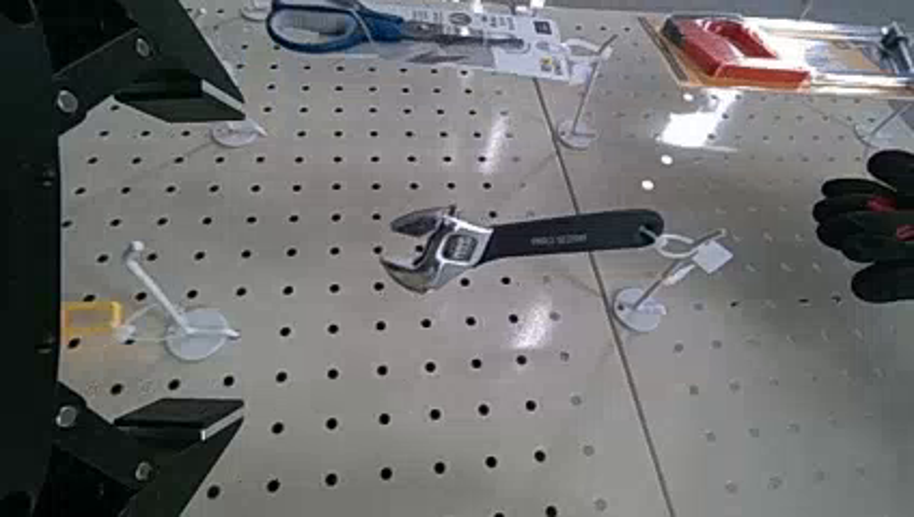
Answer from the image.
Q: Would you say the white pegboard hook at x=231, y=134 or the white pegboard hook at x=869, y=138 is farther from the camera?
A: The white pegboard hook at x=869, y=138
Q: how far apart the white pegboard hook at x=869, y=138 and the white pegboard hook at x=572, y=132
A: 32.7 centimeters
